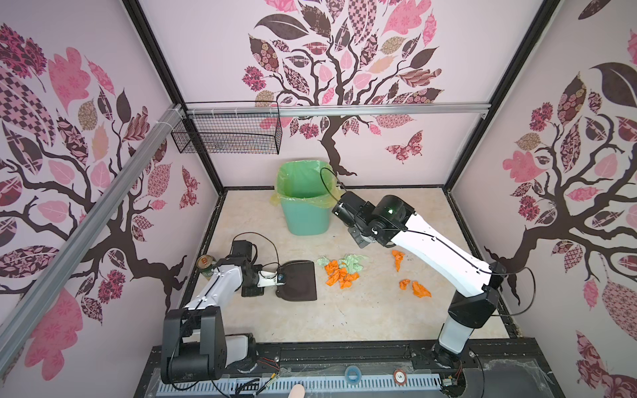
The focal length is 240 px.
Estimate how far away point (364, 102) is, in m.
0.944
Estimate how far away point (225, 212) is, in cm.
114.5
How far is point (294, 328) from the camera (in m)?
0.821
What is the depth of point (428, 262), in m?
0.472
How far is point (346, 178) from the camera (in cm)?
124.1
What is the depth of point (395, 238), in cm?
46.8
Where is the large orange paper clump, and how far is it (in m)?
(338, 275), 0.921 m
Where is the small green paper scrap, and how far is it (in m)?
(324, 260), 0.956 m
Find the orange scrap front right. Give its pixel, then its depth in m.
(418, 289), 0.879 m
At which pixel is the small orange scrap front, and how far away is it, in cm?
(403, 284), 89.7 cm
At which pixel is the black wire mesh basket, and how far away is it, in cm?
(257, 132), 80.9 cm
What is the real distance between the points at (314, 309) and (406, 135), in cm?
82.5
